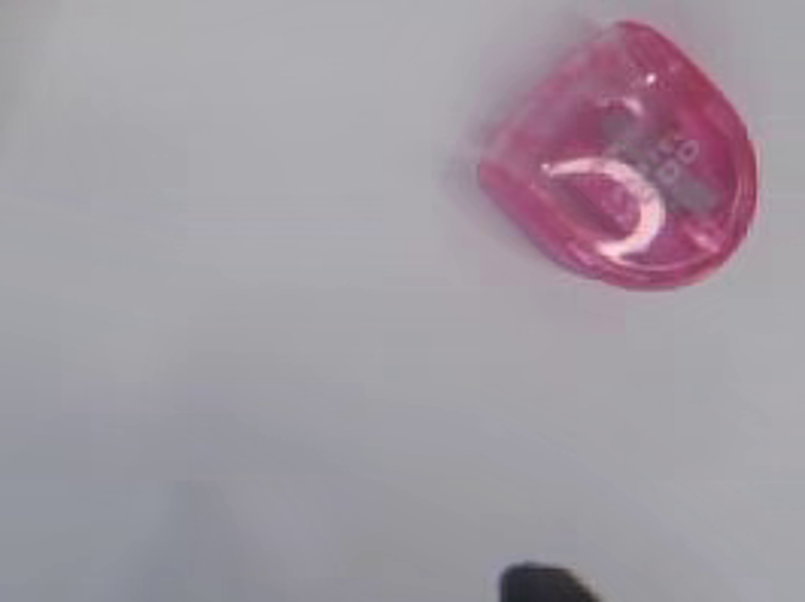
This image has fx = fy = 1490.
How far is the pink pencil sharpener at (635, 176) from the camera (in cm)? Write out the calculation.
Actual size ≈ 4.2 cm
Edge pixels: (538, 79), (720, 262)
Apparent size = sqrt((720 - 538)^2 + (262 - 79)^2) = 258 px
Depth = focal length * actual size / apparent size = 1490 * 4.2 / 258 = 24.3 cm
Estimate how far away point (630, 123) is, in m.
0.24
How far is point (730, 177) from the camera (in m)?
0.24
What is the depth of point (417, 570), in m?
0.26
